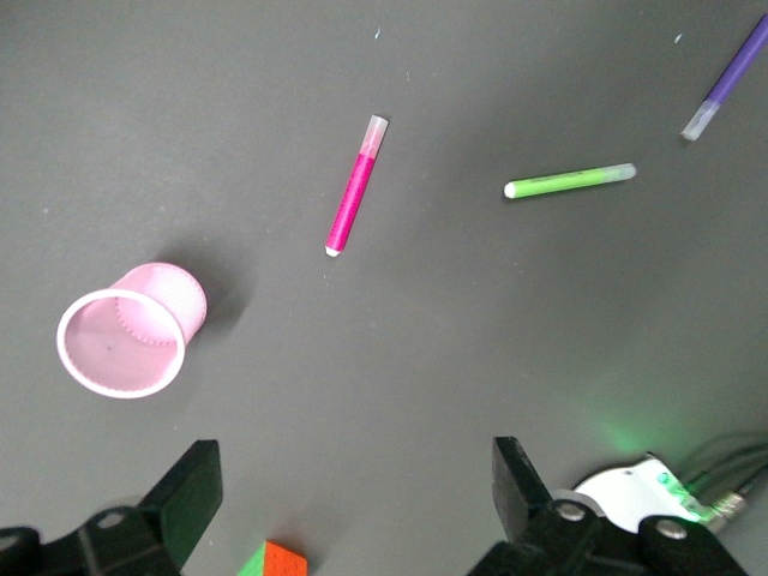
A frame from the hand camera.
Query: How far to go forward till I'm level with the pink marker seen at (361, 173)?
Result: 0.278 m
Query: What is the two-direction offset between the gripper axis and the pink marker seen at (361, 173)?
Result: 0.014 m to the left, 0.149 m up
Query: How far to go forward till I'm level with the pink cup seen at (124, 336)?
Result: 0.263 m
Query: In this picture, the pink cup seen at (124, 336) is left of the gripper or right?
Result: left
